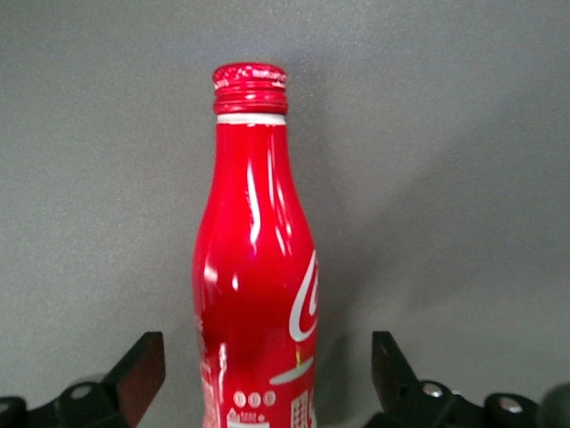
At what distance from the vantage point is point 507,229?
0.561 ft

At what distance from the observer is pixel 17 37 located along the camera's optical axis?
6.34 inches

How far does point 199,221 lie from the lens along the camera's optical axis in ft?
0.569

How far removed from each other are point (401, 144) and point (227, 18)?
0.097 m

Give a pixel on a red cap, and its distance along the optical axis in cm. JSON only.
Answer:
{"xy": [250, 87], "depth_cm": 12.5}

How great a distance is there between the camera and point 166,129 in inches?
6.58

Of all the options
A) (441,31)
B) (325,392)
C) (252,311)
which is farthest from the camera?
(325,392)

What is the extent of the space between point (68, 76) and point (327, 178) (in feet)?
0.424

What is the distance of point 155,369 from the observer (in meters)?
0.131

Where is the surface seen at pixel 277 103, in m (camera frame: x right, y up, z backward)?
(-0.003, 0.040, -0.129)

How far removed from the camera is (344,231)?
17.2 cm

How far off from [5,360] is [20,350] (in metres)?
0.010

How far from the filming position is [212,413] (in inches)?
5.37

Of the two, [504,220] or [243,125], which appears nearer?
[243,125]

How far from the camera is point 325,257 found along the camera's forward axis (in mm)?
174

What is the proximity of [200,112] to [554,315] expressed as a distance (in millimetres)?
202

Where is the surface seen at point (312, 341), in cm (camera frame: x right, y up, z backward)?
(1.1, -5.0, -13.7)

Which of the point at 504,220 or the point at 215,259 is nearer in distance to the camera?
the point at 215,259
